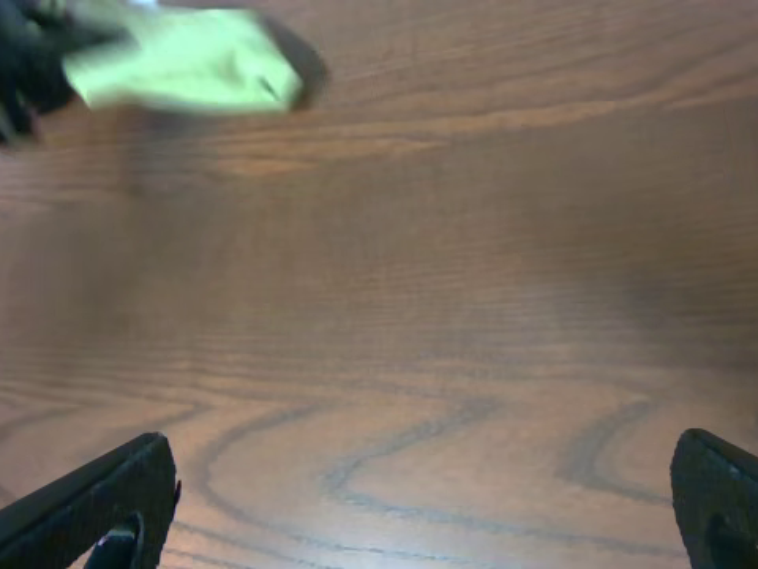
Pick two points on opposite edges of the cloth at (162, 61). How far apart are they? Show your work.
Physical span: about 14.9 cm
Edges: (65, 61), (289, 61)
Span in pixels = 289 - 65 = 224 px
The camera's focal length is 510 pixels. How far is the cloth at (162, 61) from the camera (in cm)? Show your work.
Distance from the camera = focal length * physical span / span in pixels = 510 * 14.9 / 224 = 33.9 cm
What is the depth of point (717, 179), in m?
0.291
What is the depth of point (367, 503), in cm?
28.8
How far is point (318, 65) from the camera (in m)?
0.426
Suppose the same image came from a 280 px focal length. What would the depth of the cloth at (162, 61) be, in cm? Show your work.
Distance from the camera = focal length * physical span / span in pixels = 280 * 14.9 / 224 = 18.6 cm
